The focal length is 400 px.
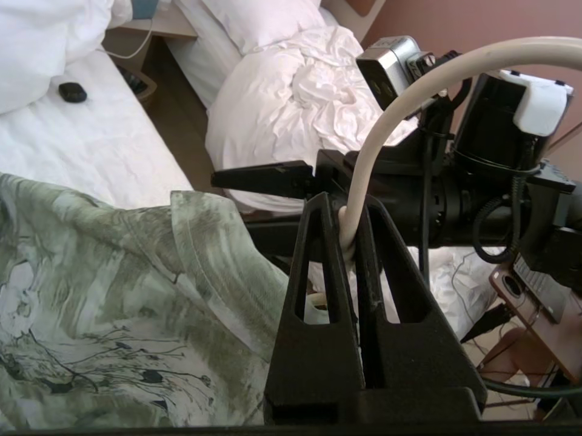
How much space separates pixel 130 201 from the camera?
0.925 metres

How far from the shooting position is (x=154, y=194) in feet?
3.207

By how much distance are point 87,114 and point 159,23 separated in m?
0.761

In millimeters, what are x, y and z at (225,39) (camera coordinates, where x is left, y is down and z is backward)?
(262, -720, -1602)

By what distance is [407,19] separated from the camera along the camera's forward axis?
2.303 m

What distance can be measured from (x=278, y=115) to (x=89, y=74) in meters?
0.583

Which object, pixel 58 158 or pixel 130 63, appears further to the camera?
pixel 130 63

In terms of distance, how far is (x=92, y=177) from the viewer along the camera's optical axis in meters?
0.920

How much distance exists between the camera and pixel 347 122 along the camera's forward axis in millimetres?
1454

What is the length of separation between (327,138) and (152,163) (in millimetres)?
607

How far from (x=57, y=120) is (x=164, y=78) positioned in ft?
3.472

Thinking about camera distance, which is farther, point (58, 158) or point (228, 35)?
point (228, 35)

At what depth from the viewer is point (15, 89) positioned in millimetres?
873

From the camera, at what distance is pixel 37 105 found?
0.969 meters

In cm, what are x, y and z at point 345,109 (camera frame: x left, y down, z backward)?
(-20.7, -40.9, -148.4)

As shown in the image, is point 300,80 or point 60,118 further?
point 300,80

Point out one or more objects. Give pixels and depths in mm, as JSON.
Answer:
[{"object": "heaped duvet", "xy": [308, 103], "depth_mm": 1439}]

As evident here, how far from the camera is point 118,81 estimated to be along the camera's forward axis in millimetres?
1164
